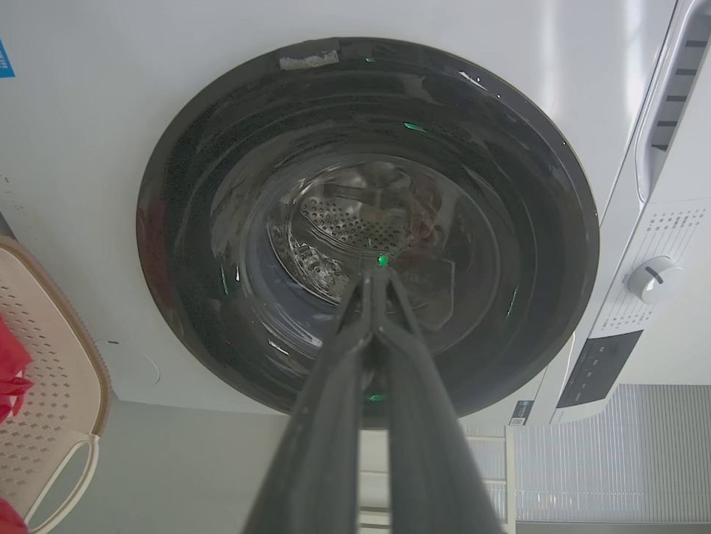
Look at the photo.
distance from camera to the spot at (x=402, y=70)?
11.2 inches

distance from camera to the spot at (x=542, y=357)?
16.8 inches

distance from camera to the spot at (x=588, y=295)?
14.8 inches

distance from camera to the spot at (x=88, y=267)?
19.5 inches

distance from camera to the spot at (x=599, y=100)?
11.7 inches

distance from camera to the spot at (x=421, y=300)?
19.2 inches

